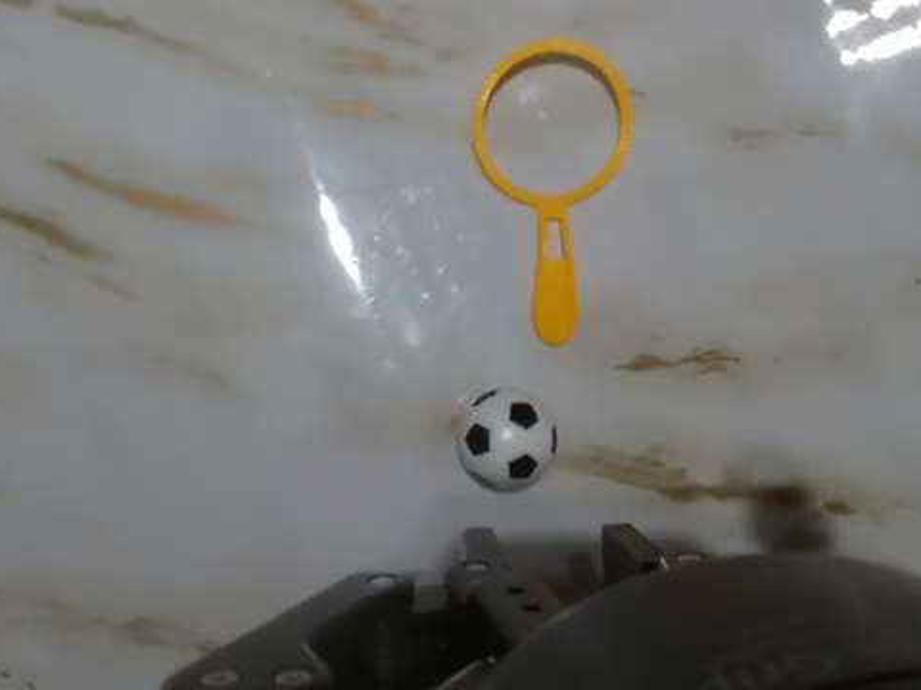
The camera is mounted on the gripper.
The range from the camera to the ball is 29.4 cm.
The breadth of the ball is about 3.6 cm.
